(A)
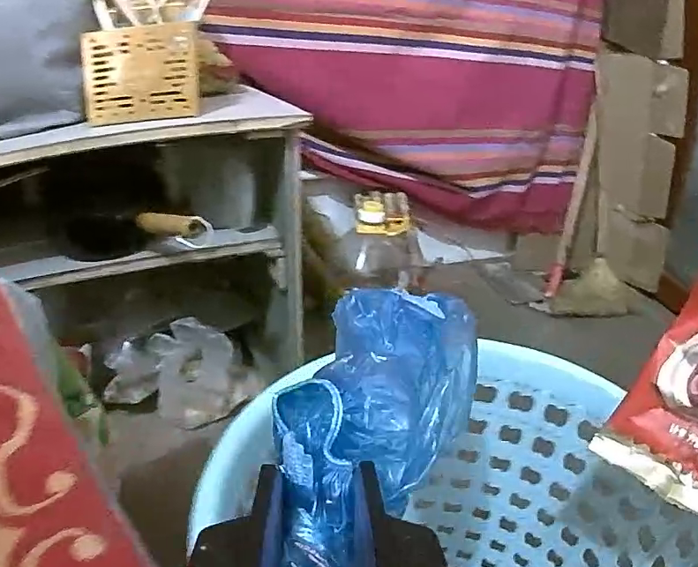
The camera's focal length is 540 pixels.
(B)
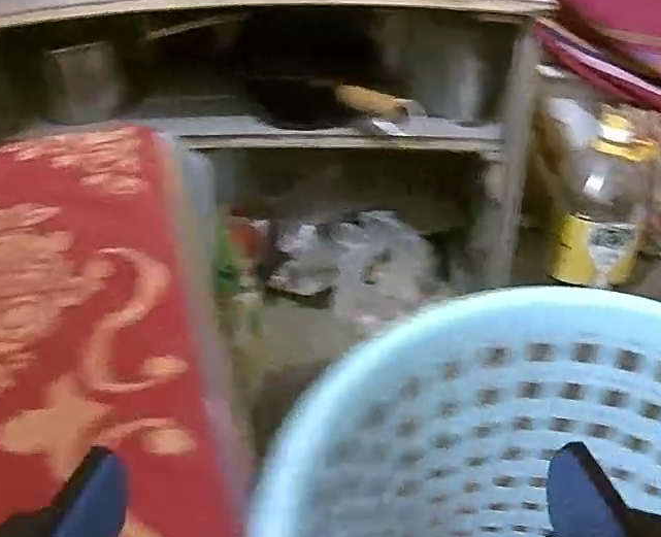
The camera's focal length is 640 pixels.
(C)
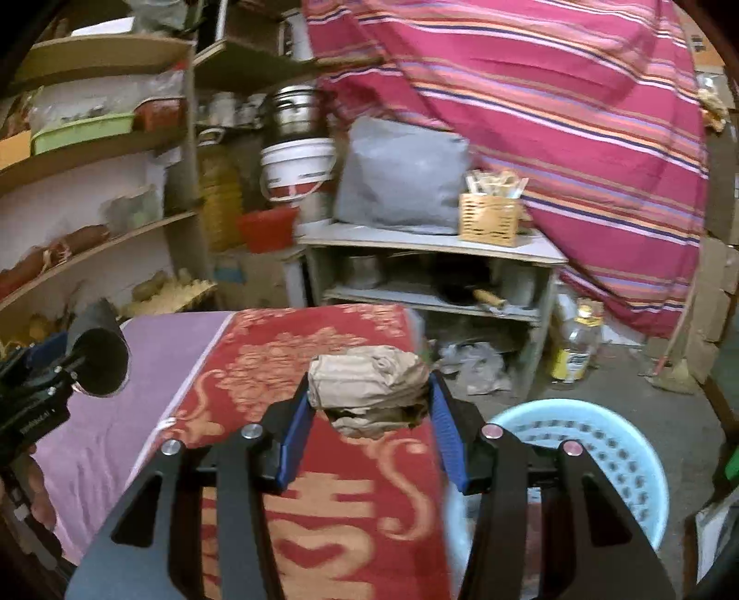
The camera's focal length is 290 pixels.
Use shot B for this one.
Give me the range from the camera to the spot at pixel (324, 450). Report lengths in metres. Approximately 0.22 m
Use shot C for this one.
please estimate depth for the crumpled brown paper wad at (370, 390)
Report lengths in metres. Approximately 0.10 m
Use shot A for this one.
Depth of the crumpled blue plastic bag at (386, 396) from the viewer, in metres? Approximately 0.14 m
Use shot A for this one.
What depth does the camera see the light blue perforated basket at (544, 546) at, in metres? Approximately 0.32 m
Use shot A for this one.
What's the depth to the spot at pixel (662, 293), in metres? Approximately 1.48 m
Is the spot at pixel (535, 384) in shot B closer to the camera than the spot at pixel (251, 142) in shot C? Yes
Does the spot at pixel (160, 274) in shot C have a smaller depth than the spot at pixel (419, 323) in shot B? No
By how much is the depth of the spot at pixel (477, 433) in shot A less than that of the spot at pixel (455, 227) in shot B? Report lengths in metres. 0.69 m
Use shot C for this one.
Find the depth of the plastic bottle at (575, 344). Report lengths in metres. Approximately 0.84 m
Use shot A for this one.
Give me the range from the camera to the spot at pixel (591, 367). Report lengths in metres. Approximately 1.19 m
